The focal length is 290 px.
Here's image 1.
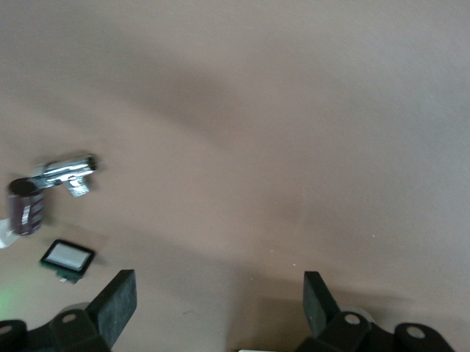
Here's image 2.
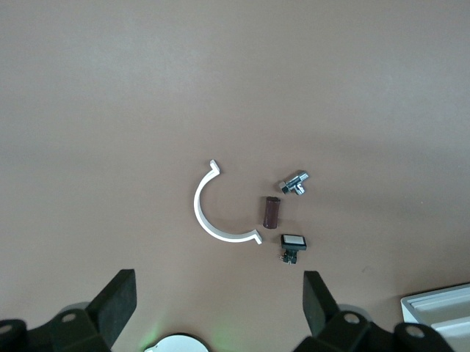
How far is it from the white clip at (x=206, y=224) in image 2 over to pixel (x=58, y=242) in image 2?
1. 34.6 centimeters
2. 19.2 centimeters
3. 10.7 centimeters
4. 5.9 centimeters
1
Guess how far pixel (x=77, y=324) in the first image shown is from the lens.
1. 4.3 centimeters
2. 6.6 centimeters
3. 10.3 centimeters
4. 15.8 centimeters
3
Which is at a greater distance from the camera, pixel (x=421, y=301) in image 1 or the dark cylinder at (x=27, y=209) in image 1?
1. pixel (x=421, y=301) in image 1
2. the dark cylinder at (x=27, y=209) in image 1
1
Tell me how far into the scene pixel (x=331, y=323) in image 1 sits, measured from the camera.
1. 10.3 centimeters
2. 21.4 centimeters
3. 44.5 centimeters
1
